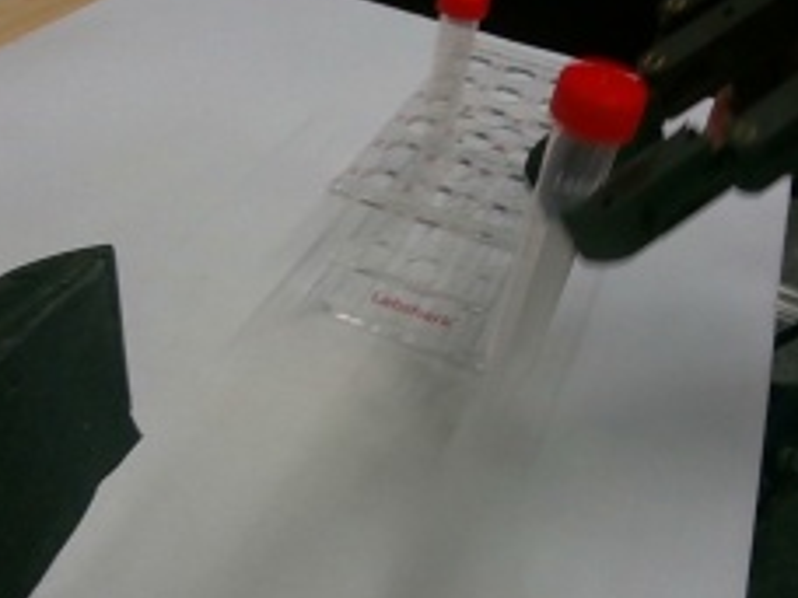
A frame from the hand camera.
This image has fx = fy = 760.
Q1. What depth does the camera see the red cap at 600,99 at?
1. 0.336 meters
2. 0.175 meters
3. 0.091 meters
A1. 2

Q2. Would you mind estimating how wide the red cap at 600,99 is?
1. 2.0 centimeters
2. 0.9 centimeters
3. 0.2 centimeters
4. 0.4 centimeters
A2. 1

